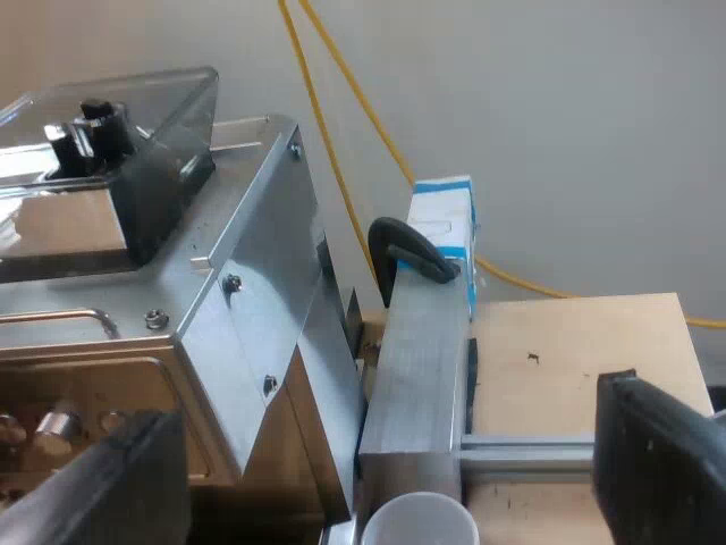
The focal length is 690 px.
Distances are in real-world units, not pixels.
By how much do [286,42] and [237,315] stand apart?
0.854 meters

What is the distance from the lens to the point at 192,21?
3.714ft

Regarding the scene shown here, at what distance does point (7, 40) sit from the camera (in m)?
1.189

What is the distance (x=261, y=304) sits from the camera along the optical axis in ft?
1.364

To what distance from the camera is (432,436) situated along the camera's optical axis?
1.858 ft

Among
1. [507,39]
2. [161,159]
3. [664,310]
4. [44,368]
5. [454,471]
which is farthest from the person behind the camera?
[507,39]

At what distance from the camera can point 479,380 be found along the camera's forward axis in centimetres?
72.6

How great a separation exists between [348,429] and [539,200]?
30.88 inches

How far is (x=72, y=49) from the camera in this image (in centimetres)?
118.6

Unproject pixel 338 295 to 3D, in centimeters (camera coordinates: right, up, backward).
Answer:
(-2.9, -0.9, -58.5)

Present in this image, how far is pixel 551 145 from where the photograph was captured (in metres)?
1.171

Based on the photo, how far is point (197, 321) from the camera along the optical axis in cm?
33.5

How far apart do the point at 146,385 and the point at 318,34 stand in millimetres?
910

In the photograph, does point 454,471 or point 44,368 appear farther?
point 454,471

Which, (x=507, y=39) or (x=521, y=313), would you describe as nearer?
(x=521, y=313)

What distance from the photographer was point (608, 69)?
108.3 centimetres

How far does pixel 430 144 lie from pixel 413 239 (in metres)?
0.485

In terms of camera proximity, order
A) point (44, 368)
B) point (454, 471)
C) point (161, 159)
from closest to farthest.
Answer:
point (44, 368)
point (161, 159)
point (454, 471)

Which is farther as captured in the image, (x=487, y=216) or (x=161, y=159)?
(x=487, y=216)

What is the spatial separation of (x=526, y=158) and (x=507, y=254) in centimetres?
18.7

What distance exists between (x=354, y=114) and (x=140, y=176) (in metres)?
0.866

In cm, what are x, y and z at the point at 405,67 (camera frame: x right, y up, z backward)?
(5.2, 35.4, -113.1)

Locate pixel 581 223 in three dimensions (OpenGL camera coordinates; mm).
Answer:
(370, 111, -1239)
